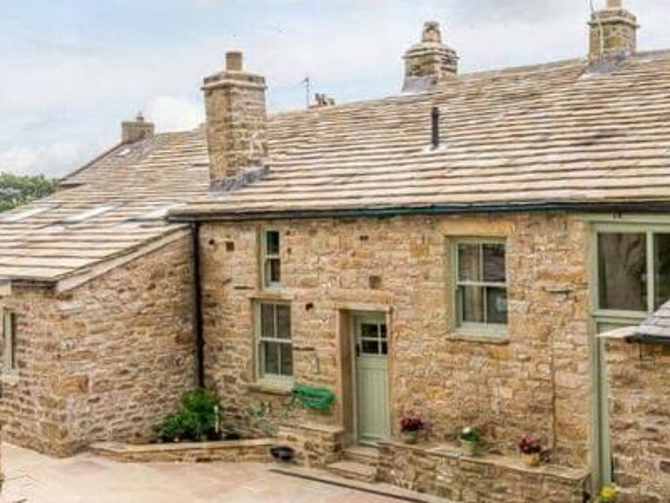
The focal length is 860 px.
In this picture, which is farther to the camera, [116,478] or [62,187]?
[62,187]

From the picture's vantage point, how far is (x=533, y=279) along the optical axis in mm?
11389

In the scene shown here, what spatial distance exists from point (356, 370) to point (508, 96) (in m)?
5.88

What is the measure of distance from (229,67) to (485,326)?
8.22m

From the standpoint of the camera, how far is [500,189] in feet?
39.1

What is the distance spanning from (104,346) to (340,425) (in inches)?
174

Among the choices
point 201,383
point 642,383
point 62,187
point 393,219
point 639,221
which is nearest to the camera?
point 642,383

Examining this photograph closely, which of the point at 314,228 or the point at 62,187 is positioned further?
the point at 62,187

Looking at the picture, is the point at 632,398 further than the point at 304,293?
No

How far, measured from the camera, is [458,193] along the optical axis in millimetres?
12356

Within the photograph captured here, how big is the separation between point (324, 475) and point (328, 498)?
1.05 metres

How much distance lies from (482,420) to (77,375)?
710 cm

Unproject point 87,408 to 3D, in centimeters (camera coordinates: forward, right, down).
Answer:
(1550, -406, 265)

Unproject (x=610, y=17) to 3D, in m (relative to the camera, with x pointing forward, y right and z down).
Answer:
(15.69, 5.18, -4.42)

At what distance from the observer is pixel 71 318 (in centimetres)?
1530

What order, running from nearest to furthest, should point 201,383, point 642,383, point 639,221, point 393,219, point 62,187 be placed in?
1. point 642,383
2. point 639,221
3. point 393,219
4. point 201,383
5. point 62,187

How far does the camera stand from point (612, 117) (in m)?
13.0

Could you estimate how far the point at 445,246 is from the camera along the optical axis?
12.5 meters

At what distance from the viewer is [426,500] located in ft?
39.8

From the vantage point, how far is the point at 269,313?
51.6 feet

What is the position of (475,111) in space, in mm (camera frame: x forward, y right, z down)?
(15799, 2605, -2596)

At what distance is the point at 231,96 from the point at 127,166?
34.7ft

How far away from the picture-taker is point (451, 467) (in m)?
11.9
